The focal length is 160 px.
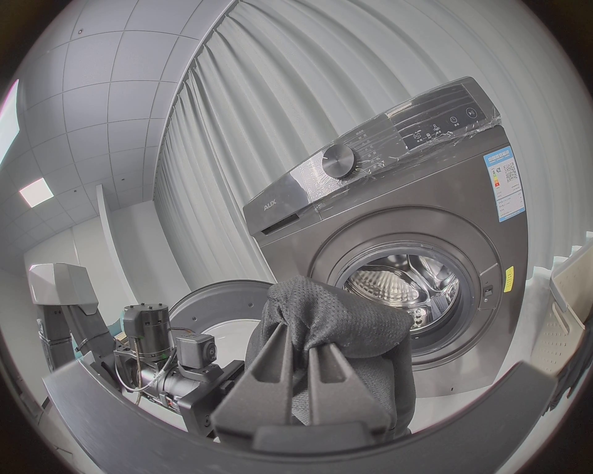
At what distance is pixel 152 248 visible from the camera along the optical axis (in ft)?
9.157

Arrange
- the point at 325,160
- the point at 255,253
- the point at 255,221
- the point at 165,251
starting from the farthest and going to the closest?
the point at 165,251
the point at 255,253
the point at 255,221
the point at 325,160

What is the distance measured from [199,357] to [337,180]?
30.7 cm

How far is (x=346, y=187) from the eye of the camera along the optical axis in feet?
0.859

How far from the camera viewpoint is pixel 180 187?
186.0 centimetres

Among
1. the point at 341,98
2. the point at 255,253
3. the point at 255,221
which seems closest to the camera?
the point at 255,221

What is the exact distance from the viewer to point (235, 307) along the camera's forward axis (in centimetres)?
31.3

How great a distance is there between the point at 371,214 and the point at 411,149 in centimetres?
12.5

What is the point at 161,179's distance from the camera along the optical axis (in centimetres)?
237.9

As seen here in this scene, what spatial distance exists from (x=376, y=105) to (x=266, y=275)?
1288 millimetres

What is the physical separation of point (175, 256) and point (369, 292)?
3.828 meters

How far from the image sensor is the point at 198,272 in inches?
92.87

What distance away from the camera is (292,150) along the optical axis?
2.742 ft

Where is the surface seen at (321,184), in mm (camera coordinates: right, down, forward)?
(46, -96, 284)

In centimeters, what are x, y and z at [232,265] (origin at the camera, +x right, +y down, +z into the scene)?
(-66.4, 29.8, 156.3)

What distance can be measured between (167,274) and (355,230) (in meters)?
3.955

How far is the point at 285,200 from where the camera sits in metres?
0.338

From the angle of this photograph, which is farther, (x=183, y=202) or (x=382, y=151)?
(x=183, y=202)

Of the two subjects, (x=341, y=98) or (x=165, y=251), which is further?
(x=165, y=251)

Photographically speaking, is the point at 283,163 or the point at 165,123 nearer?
the point at 283,163

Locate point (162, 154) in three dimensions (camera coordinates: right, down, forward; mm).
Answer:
(-2340, -1436, 2088)

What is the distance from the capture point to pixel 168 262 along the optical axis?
2934mm

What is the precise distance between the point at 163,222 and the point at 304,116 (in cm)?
382.7
